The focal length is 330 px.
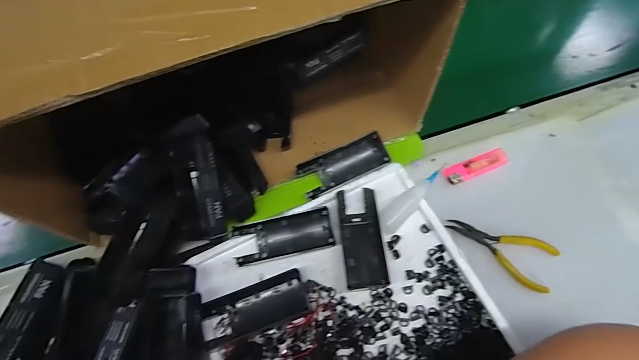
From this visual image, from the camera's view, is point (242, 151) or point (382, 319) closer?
point (382, 319)

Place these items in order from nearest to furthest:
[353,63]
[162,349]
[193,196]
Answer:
[162,349], [193,196], [353,63]

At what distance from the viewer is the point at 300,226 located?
1.217ft

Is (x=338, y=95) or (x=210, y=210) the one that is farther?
(x=338, y=95)

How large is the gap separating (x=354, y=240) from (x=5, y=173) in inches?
12.62

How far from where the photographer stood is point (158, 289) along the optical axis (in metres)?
0.320

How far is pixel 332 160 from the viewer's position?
406mm

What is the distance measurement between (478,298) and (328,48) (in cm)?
33.4

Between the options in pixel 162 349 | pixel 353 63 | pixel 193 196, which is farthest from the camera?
pixel 353 63

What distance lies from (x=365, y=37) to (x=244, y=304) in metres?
0.343

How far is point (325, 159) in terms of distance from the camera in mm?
405

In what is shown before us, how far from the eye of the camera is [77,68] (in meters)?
0.255

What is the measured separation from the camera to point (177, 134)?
1.142 ft

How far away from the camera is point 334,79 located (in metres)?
0.432

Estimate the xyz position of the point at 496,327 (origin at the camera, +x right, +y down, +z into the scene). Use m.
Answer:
(0.173, 0.145, 0.322)

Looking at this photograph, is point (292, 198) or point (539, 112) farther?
point (539, 112)

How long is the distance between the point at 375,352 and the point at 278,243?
147 mm

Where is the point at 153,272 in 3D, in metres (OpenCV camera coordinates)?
(-0.159, 0.088, 0.315)

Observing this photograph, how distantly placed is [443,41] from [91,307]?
0.427 m

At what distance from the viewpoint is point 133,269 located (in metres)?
0.316

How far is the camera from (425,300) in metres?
0.339

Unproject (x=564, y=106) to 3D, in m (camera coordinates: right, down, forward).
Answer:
(0.333, -0.100, 0.448)

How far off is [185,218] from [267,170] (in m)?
0.111
